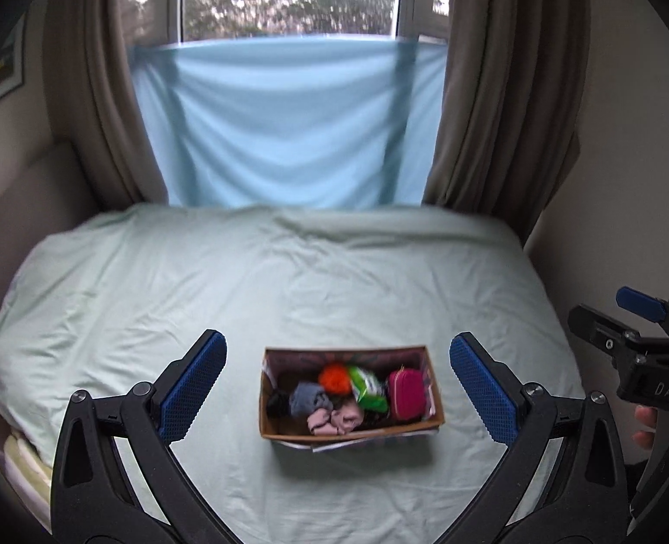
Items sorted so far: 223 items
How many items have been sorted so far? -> 223 items
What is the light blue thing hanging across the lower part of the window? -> It is a sheet of light blue fabric covering the lower part of the window.
Range to the crumpled pink cloth at (334,420) in millimetres? A rough figure will do. Don't use digits. -> four hundred nineteen millimetres
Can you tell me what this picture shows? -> A gripper with blue-padded fingers is held over a bed, where an open box of small colourful items sits in front of a curtained window.
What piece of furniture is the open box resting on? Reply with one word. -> Bed
